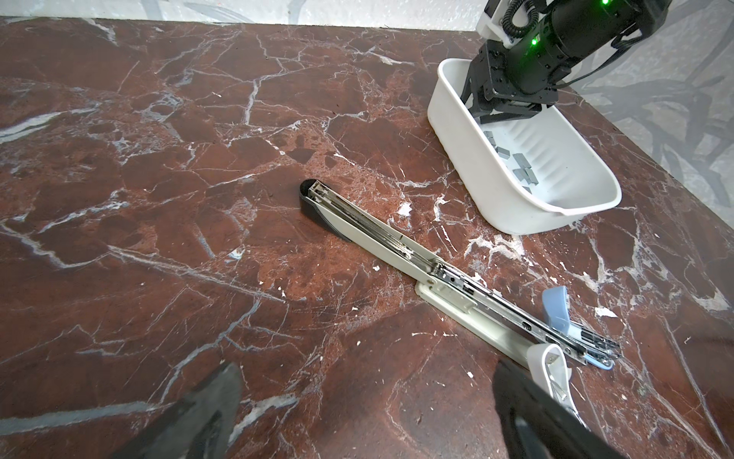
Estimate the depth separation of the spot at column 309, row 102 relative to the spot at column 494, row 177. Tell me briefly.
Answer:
Something like 7 centimetres.
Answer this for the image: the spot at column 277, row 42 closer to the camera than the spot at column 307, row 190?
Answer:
nope
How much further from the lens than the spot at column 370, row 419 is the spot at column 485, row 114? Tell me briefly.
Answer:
About 15 centimetres.
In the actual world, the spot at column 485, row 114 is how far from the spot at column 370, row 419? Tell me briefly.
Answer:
approx 34 centimetres
